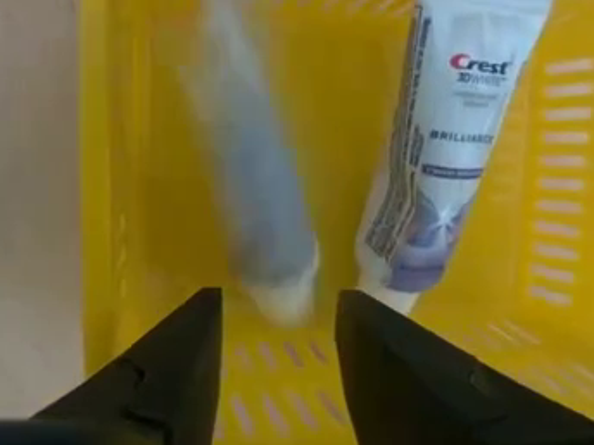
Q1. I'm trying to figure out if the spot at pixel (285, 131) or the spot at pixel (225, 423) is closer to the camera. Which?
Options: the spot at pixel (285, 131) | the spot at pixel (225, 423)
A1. the spot at pixel (225, 423)

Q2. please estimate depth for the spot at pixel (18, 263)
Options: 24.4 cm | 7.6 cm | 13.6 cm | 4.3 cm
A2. 13.6 cm

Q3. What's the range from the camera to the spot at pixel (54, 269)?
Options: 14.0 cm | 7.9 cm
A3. 14.0 cm

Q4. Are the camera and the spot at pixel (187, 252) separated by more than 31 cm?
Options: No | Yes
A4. No

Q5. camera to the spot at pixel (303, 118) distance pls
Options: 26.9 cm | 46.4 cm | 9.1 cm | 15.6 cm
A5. 15.6 cm

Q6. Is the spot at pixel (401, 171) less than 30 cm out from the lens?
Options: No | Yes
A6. Yes

